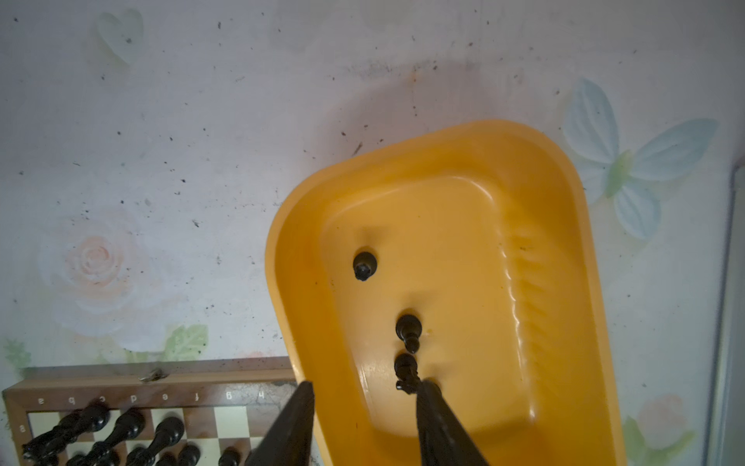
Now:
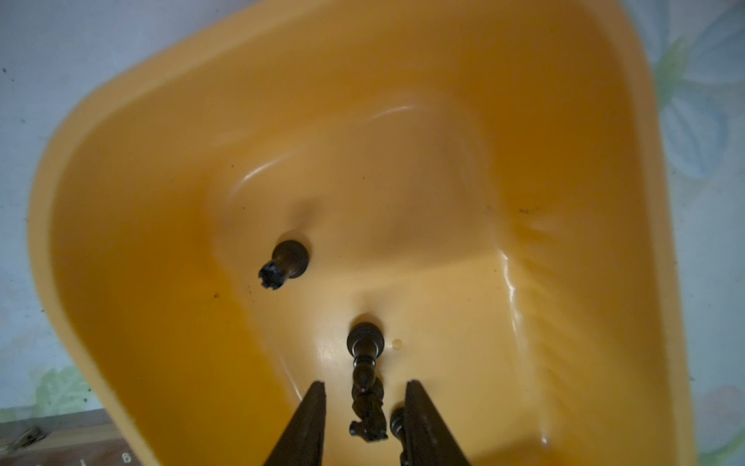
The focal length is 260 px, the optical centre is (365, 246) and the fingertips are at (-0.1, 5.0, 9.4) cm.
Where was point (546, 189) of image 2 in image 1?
[536, 236]
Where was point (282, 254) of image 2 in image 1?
[365, 259]
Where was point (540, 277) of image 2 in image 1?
[533, 294]
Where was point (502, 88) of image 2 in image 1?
[512, 176]
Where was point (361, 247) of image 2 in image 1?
[412, 261]
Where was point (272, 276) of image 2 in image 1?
[360, 272]
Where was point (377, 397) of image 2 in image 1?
[414, 368]
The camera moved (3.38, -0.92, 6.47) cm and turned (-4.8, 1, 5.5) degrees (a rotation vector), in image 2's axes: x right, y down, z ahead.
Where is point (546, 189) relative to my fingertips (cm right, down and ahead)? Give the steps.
Same point in image 1: (536, 236)
Lens distortion: small
Without the rotation = (536, 236) rotated by (4.8, -1, -5.5) degrees = (528, 198)
Disparity in x = 528 - 546 = -18 px
Pixels from centre = 528 - 365 = 163 px
Depth = (focal length * move right - pixels from centre * move ahead) / disparity = (260 * 3.38 - 163 * 6.47) / (-18) = (878.8 - 1054.61) / (-18) = -175.81 / (-18) = 9.8 cm
Right of the camera: about 6.8 cm
Down from the camera: about -2.0 cm
From the fingertips = (right, down, depth) - fingertips = (6.8, -2.0, 9.8) - (-0.1, 5.0, 9.4) = (6.9, -7.0, 0.4) cm
Would the fingertips close on that exact spot? no
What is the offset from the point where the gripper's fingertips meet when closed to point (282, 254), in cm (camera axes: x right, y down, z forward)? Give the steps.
Same point in image 1: (365, 259)
Lens distortion: small
Without the rotation = (365, 259) rotated by (4.8, -1, -5.5) degrees = (361, 237)
Disparity in x = 361 - 282 = 79 px
Pixels from centre = 361 - 365 = -4 px
Depth = (focal length * move right - pixels from centre * move ahead) / disparity = (260 * 3.38 - (-4) * 6.47) / 79 = (878.8 - (-25.88)) / 79 = 904.68 / 79 = 11.5 cm
Right of the camera = (x - centre x) * depth / focal length = (282 - 365) * 11.5 / 260 = -3.7 cm
Down from the camera = (y - centre y) * depth / focal length = (254 - 246) * 11.5 / 260 = 0.4 cm
From the fingertips = (right, down, depth) - fingertips = (-3.7, 0.4, 11.5) - (-0.1, 5.0, 9.4) = (-3.6, -4.6, 2.1) cm
Would the fingertips close on that exact spot? no
